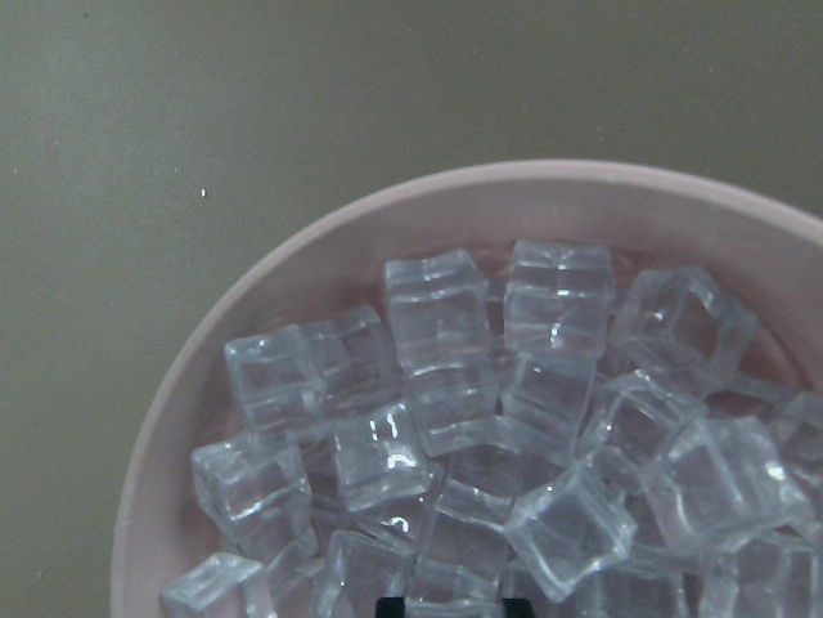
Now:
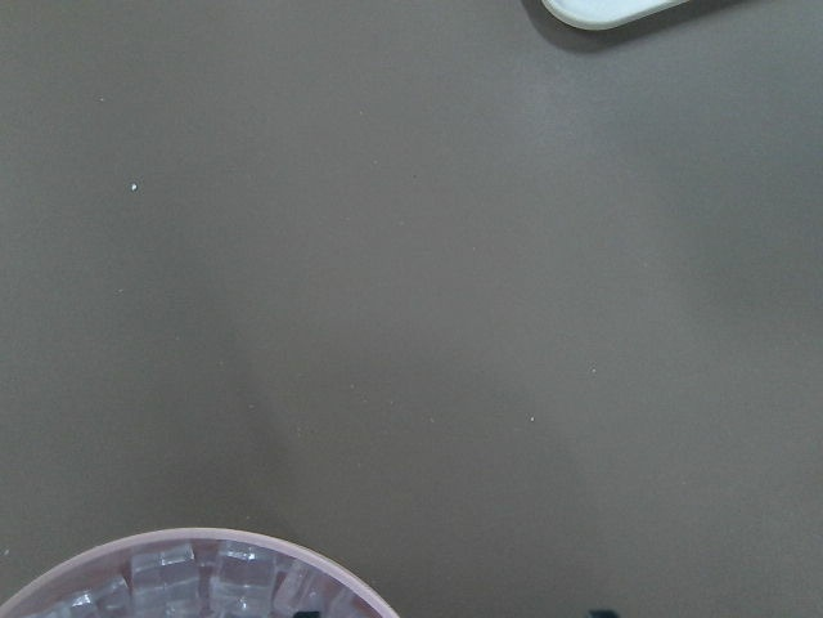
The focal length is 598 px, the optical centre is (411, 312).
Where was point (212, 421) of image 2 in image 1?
[474, 135]
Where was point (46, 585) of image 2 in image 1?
[270, 277]
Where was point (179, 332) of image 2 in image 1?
[419, 19]
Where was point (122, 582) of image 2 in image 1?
[376, 311]
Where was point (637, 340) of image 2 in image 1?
out of view
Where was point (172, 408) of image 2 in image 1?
[419, 124]
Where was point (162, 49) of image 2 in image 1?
out of view
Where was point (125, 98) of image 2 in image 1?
out of view
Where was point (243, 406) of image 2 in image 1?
[517, 108]
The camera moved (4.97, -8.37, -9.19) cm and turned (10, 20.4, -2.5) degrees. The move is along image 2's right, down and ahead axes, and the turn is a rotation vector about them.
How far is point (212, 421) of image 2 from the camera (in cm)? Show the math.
Match in image 1: (474, 135)
Lens distortion: small
Without the rotation = (474, 135) rotated by (-10, -20.4, 2.5) degrees = (264, 240)
Disparity in y = 240 - 421 = -181 px
Pixels from centre = 240 - 312 = -72 px
Depth = (focal length * move down - pixels from centre * move ahead) / disparity = (598 * (-8.37) - (-72) * (-9.19)) / (-181) = (-5005.26 - 661.68) / (-181) = -5666.94 / (-181) = 31.3 cm
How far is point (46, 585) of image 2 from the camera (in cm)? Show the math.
Match in image 1: (270, 277)
Lens distortion: small
Without the rotation = (270, 277) rotated by (-10, -20.4, 2.5) degrees = (11, 373)
Disparity in y = 373 - 585 = -212 px
Pixels from centre = 373 - 312 = 61 px
Depth = (focal length * move down - pixels from centre * move ahead) / disparity = (598 * (-8.37) - 61 * (-9.19)) / (-212) = (-5005.26 - (-560.59)) / (-212) = -4444.67 / (-212) = 21.0 cm
